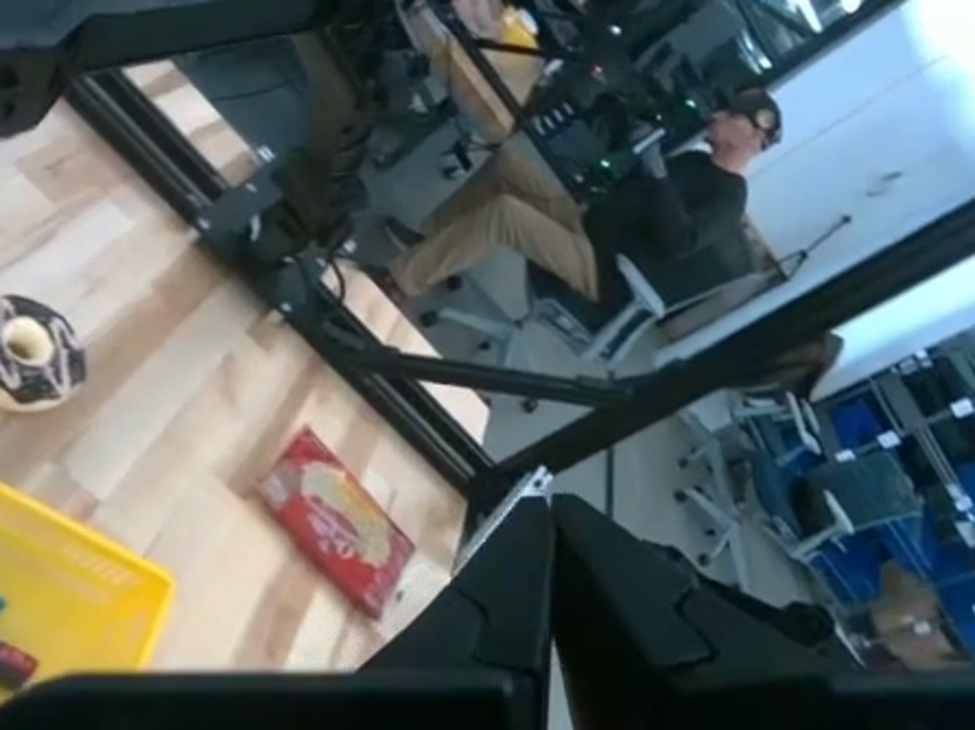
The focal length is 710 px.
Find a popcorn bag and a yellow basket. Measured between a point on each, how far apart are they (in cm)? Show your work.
Popcorn bag: at (333, 516), depth ≈ 63.2 cm
Yellow basket: at (88, 593), depth ≈ 43.3 cm
Offset across the image ≈ 10.9 cm
Depth offset = 63.2 − 43.3 = 19.9 cm
Distance = √(offset across the image² + depth offset²) = √(10.9² + 19.9²) = 22.7 cm
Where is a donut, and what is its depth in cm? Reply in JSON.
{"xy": [12, 348], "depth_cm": 46.0}
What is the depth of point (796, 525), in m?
4.023
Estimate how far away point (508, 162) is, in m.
2.408
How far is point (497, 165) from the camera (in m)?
2.511
